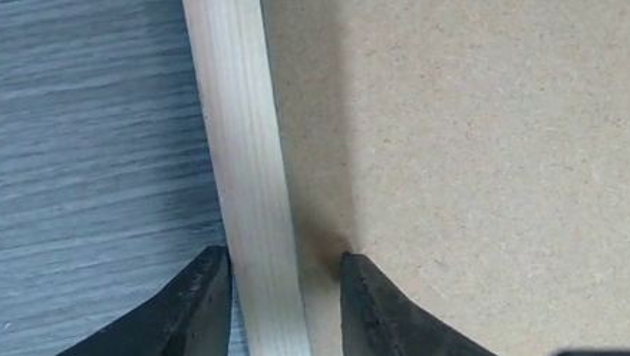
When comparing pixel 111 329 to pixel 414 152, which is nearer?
pixel 111 329

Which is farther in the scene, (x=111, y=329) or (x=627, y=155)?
(x=627, y=155)

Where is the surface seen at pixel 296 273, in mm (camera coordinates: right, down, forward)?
(-5, 23, 149)

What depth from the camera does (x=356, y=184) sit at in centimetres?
14.9

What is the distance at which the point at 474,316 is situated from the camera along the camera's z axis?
0.533 ft

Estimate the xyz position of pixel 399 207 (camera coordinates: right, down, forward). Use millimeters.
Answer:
(20, 7, 152)

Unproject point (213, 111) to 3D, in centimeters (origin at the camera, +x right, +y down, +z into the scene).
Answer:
(-2.2, -1.5, 13.5)

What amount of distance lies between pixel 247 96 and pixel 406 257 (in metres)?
0.057

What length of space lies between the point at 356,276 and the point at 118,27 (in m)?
0.074

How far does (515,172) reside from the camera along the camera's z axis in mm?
153

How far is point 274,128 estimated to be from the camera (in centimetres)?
13.9

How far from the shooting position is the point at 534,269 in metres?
0.160

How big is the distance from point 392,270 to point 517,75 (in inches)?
2.18

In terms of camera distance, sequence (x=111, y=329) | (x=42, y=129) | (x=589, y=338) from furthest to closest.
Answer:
(x=589, y=338) > (x=42, y=129) > (x=111, y=329)

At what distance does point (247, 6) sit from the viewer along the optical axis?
0.426ft

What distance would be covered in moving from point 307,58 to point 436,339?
73 millimetres

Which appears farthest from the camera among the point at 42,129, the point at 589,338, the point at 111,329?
the point at 589,338

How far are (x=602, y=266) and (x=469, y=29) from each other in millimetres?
72

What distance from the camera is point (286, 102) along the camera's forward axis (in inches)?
5.54

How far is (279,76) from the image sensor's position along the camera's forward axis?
139 millimetres

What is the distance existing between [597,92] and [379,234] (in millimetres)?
62

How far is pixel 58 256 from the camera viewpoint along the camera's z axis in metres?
0.148

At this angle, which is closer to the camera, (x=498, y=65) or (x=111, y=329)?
(x=111, y=329)
